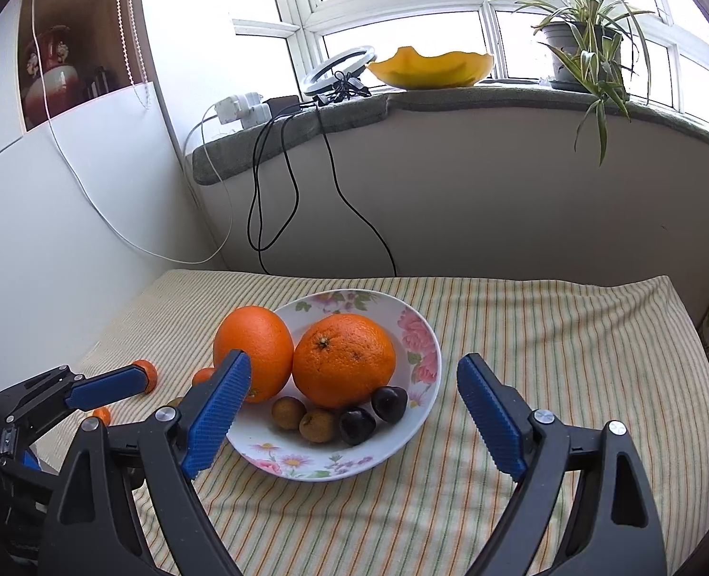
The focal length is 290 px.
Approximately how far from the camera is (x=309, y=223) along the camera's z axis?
48.5 centimetres

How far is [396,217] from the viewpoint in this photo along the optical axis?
436mm

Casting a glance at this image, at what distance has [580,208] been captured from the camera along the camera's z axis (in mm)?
316

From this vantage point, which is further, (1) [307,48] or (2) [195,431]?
(1) [307,48]

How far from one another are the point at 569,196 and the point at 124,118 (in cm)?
77.6

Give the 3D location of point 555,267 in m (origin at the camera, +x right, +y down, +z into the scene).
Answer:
(0.322, -0.029, 0.388)

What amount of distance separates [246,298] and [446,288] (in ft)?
0.805

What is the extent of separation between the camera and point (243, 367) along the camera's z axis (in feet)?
0.348

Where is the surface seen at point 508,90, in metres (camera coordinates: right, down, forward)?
(0.195, -0.246, 0.268)

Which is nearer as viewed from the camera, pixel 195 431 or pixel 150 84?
pixel 195 431

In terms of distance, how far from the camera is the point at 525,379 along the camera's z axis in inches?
7.57

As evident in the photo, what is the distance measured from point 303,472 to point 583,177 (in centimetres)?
45.5

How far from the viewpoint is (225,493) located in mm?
163

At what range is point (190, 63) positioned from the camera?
1.475ft

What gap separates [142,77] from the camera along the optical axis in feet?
1.176

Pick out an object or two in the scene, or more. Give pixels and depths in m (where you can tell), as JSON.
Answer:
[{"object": "floral plate", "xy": [404, 430], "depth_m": 0.161}, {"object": "ring light", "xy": [338, 72]}]

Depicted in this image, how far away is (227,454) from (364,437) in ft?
0.392

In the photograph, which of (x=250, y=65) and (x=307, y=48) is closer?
(x=250, y=65)
